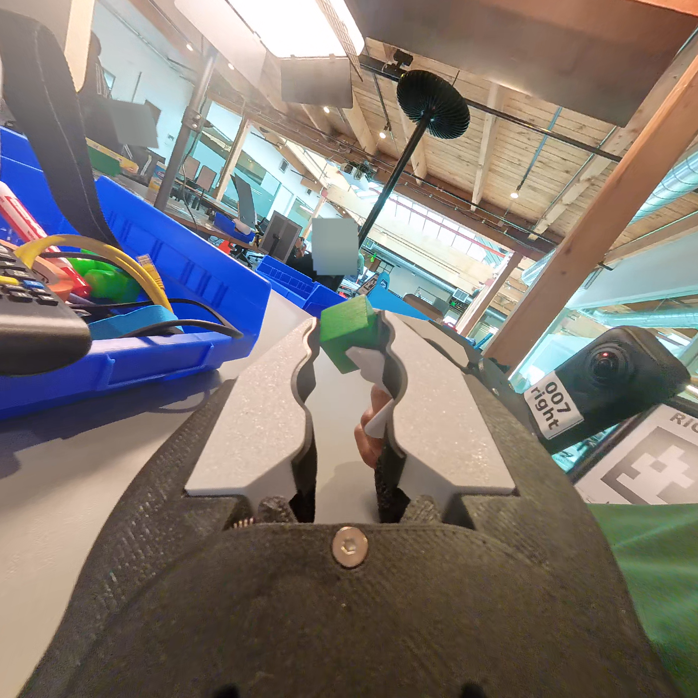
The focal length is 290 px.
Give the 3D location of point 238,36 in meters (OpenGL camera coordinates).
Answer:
(-0.223, 0.629, -0.590)

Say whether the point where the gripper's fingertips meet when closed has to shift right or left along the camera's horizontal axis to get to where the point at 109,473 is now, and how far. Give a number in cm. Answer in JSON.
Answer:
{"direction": "left", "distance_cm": 12.7}

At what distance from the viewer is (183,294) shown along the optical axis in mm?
306

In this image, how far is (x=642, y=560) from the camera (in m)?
0.23

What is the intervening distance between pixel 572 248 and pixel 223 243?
378.9cm

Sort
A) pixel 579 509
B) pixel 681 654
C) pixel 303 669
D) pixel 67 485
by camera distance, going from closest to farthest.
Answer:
1. pixel 303 669
2. pixel 579 509
3. pixel 67 485
4. pixel 681 654

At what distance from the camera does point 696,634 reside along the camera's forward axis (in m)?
0.17

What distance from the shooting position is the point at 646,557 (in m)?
0.23

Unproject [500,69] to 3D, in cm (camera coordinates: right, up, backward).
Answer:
(91.3, 169.0, -177.0)

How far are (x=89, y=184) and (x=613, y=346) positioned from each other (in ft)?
1.16

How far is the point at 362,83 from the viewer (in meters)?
4.36

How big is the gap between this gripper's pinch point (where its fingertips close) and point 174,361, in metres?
0.14

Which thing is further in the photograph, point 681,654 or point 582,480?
point 582,480

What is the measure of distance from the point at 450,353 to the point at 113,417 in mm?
219

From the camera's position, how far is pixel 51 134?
172mm

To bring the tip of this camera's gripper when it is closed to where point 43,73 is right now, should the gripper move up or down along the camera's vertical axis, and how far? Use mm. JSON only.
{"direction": "up", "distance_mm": 130}

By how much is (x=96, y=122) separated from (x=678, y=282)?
5.46 m

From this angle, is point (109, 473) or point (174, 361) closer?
point (109, 473)

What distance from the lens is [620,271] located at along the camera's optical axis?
4.29 metres

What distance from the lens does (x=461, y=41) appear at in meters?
1.82

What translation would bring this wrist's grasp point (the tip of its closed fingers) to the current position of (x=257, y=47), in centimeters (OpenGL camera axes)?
(-19.4, 62.2, -46.7)

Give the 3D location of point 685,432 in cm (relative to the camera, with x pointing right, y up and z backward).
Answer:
(62.3, -15.4, -54.2)

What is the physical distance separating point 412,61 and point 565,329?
438.3cm

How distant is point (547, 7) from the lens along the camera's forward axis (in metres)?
1.63

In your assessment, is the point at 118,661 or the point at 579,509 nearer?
the point at 118,661

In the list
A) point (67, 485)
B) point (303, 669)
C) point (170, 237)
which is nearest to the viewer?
point (303, 669)

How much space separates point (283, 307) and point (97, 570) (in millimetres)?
643
